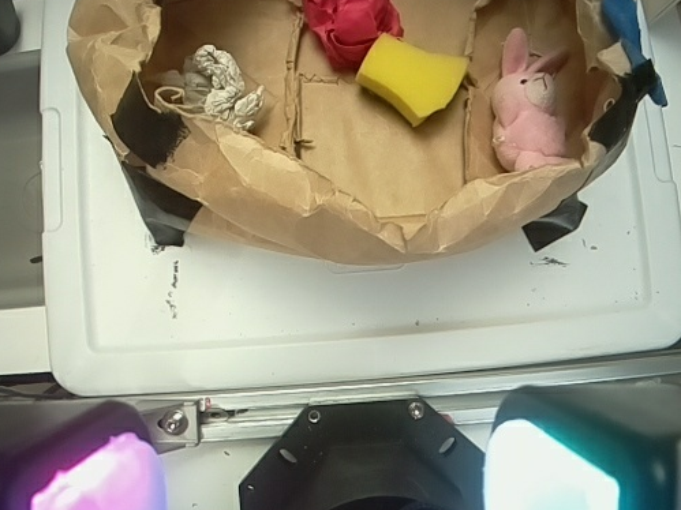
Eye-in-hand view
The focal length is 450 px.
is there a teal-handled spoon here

No.

Tell me how far into the scene point (576,243) sits, measured from the camera. [millimeters]

288

How far into the scene is the paper bag nest @ (306,197), counting from the camera (millimeters)?

161

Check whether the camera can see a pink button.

No.

